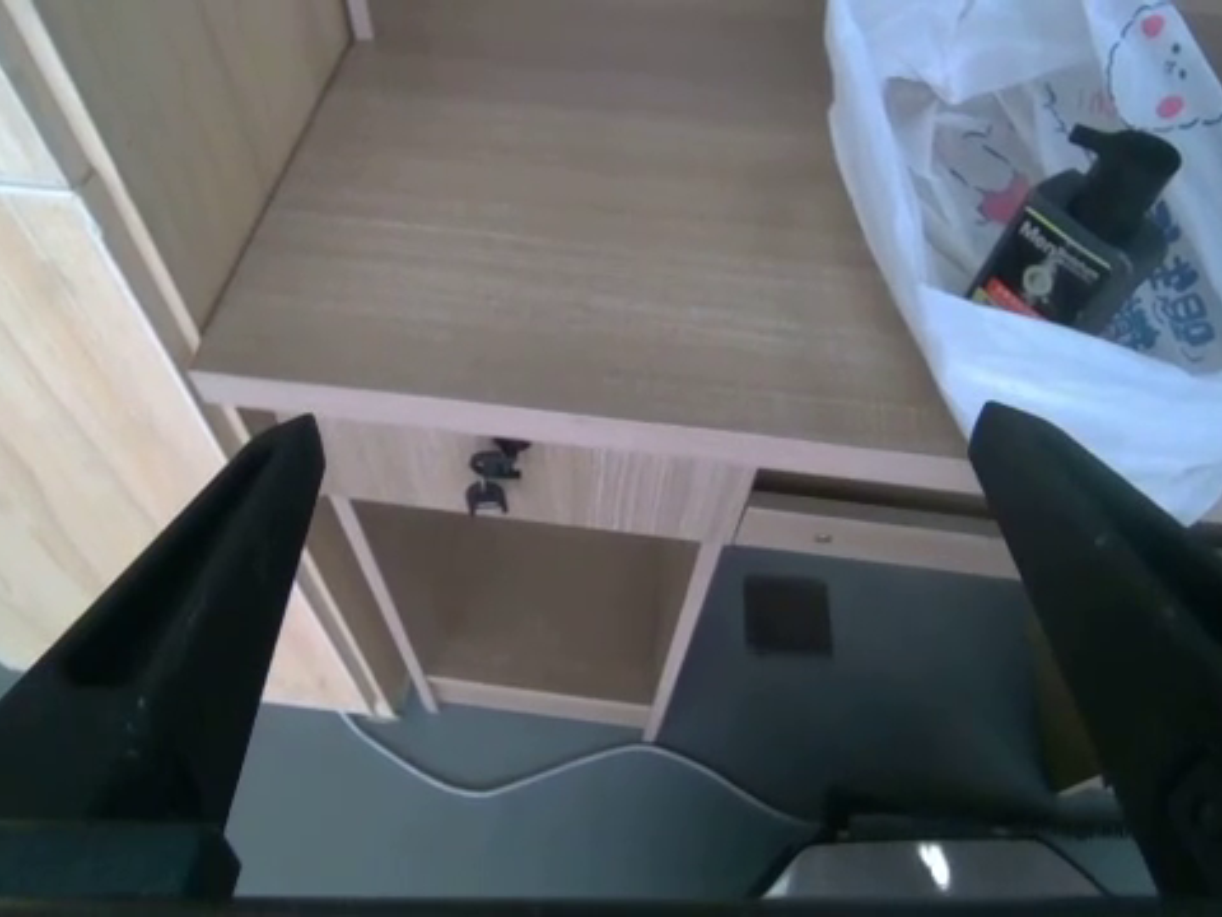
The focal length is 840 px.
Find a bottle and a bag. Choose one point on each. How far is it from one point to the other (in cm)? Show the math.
Bottle: pixel (1078, 255), depth ≈ 38.7 cm
Bag: pixel (968, 77), depth ≈ 53.9 cm
Difference across the image ≈ 15.8 cm
Depth difference = 53.9 - 38.7 = 15.2 cm
Distance = sqrt(difference across the image^2 + depth difference^2) = sqrt(15.8^2 + 15.2^2) = 21.9 cm
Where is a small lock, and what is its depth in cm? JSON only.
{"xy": [482, 497], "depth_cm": 50.3}
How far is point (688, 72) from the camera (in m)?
0.608
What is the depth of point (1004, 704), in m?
1.070
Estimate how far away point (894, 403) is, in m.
0.446
